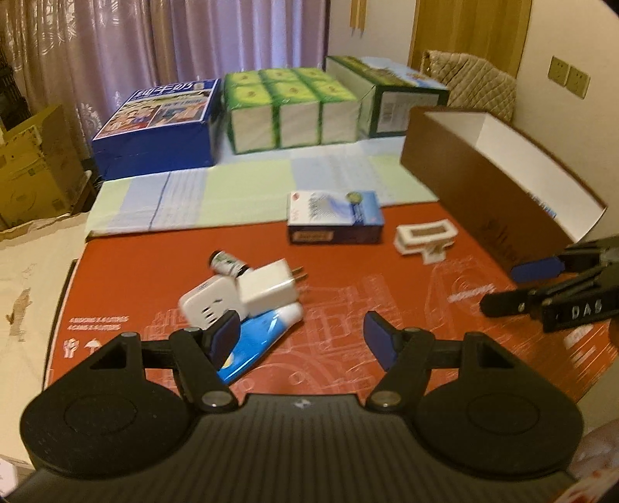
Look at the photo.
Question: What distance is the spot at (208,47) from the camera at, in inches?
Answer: ~45.3 inches

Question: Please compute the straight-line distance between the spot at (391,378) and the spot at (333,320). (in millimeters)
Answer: ~231 millimeters

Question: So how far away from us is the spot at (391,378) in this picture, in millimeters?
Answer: ~68 millimeters

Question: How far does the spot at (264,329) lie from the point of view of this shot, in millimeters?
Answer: ~263 millimeters

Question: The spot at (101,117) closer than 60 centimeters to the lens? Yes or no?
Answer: No

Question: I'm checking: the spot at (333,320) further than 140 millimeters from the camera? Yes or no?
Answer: Yes

